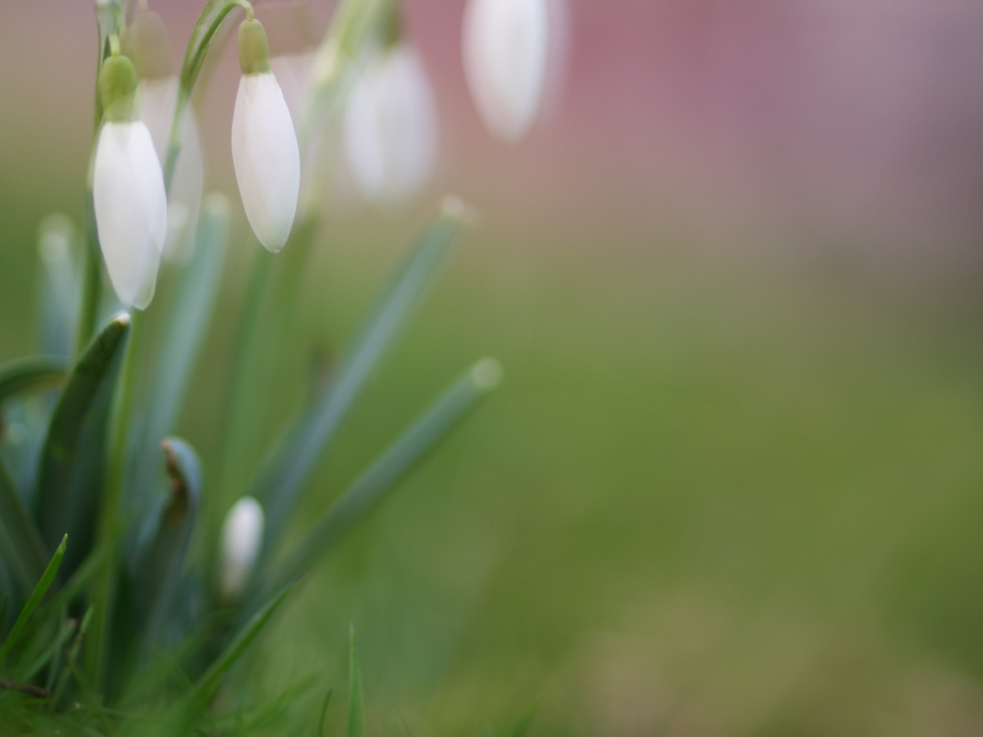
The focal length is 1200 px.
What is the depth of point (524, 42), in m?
0.136
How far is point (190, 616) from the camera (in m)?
0.143
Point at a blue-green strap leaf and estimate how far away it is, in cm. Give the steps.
Location: (354, 374)
Opposite edges: (263, 553), (458, 201)
Span in pixels = sqrt((458 - 263)**2 + (553 - 201)**2) = 402 px
Physical span ~ 5.0 cm
Depth = focal length * physical span / span in pixels = 1200 * 5.0 / 402 = 14.9 cm
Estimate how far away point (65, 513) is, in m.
0.129
